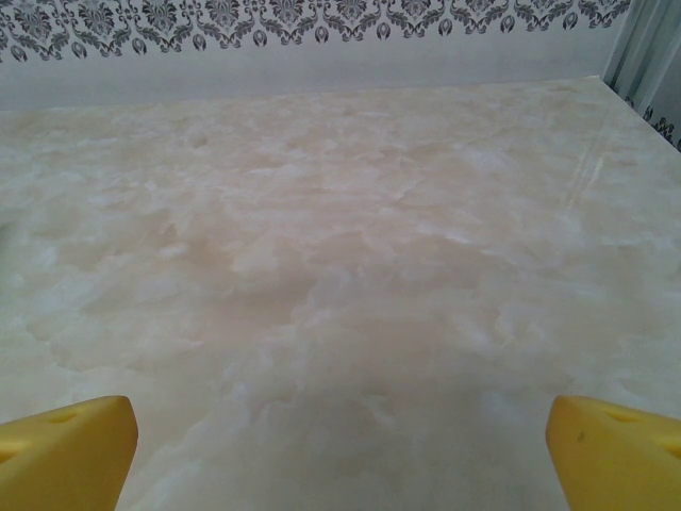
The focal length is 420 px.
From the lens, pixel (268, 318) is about 0.220 m away.
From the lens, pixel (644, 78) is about 0.403 m away.
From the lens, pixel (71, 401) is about 0.192 m away.
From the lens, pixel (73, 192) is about 0.309 m away.
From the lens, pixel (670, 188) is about 0.279 m away.
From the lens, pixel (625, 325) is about 0.207 m away.
